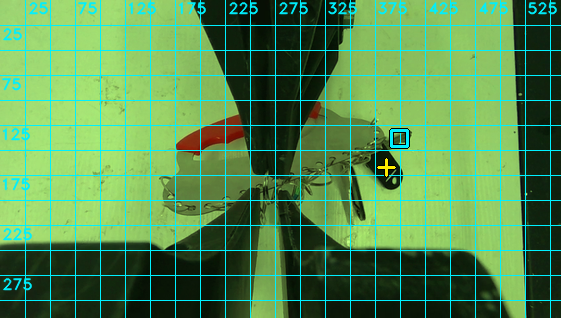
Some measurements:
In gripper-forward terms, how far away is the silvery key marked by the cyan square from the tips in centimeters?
about 8.7 centimeters
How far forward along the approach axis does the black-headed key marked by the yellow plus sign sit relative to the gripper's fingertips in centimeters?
about 6.5 centimeters
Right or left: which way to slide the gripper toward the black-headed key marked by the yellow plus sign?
right
